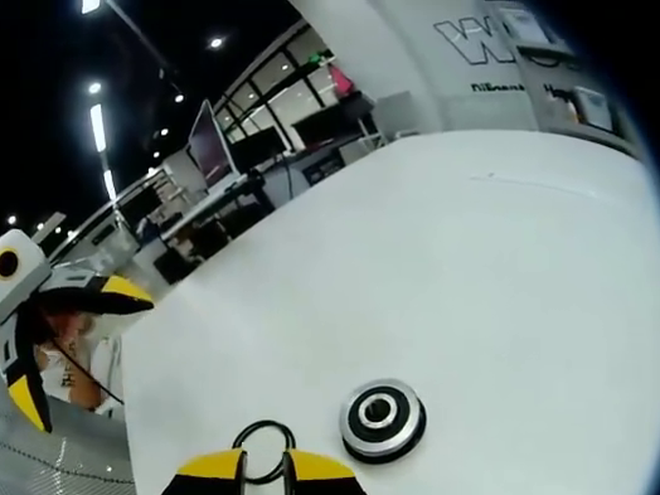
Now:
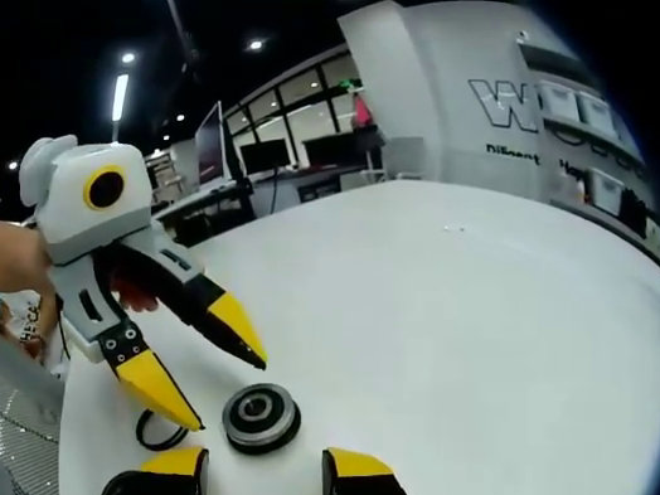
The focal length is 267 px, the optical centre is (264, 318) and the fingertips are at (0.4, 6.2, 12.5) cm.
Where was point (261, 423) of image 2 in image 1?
[386, 429]
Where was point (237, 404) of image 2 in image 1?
[356, 407]
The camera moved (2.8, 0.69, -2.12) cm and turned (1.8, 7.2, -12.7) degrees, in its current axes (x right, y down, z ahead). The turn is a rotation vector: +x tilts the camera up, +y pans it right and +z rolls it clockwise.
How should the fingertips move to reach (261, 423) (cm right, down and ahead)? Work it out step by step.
In image 1: (386, 429)
Lens distortion: too large to triangulate
Estimated depth ≈ 13.4 cm
Right of the camera ≈ -0.2 cm
Down from the camera ≈ 5.6 cm
Offset = (right, down, depth) - fingertips = (-0.2, 5.6, 13.4) - (0.4, 6.2, 12.5) = (-0.6, -0.6, 0.9) cm
Between the fingers? maybe
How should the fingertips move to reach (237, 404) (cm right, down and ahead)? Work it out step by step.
In image 1: (356, 407)
Lens distortion: too large to triangulate
Estimated depth ≈ 14.8 cm
Right of the camera ≈ -1.6 cm
Down from the camera ≈ 5.0 cm
Offset = (right, down, depth) - fingertips = (-1.6, 5.0, 14.8) - (0.4, 6.2, 12.5) = (-2.0, -1.2, 2.3) cm
Between the fingers? no
